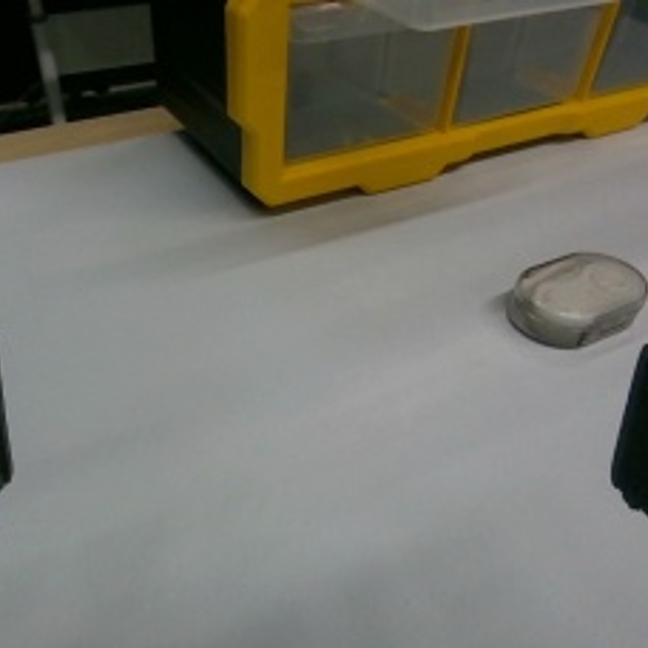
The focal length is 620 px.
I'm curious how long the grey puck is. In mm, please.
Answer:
66 mm.
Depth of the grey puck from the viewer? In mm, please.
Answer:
270 mm.
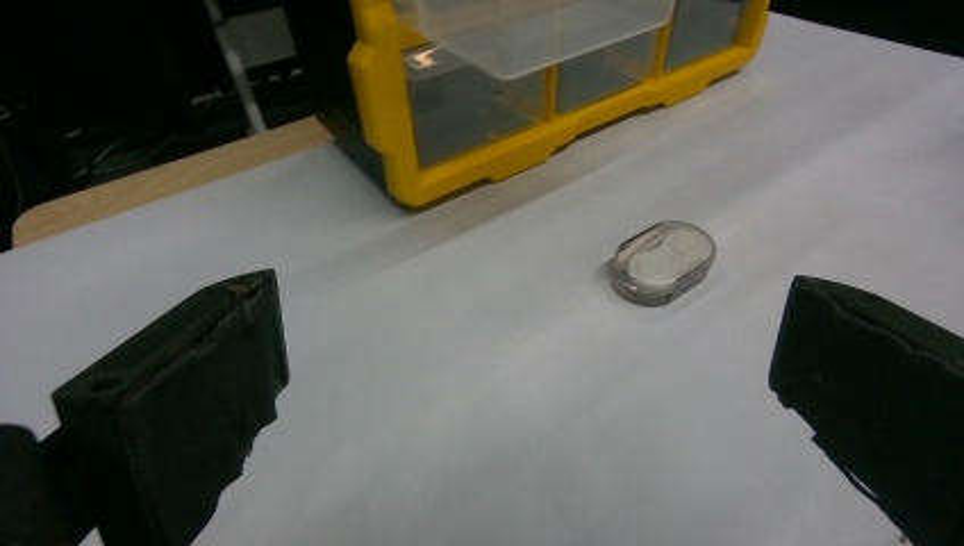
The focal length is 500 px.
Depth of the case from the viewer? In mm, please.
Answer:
274 mm.
